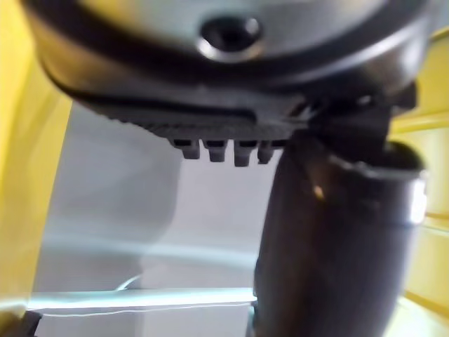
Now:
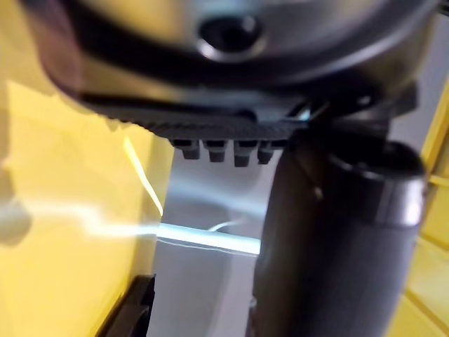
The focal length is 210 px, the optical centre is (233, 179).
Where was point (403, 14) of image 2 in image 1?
on the gripper
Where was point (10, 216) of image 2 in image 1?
out of view
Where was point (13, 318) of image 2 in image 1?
out of view
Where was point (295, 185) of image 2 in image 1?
on the gripper
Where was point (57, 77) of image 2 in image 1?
on the gripper
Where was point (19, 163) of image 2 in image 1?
out of view
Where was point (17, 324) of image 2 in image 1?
out of view
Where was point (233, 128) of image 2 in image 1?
on the gripper
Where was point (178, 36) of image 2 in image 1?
moved
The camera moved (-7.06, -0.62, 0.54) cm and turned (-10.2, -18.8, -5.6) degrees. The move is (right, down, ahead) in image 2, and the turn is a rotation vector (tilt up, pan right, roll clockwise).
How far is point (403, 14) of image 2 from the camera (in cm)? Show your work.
Same point in image 1: it moves with the camera, so can't triangulate
Depth ~ 3.8 cm
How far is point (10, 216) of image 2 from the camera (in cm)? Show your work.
Same point in image 1: out of view, so can't triangulate
Depth ~ 11.1 cm
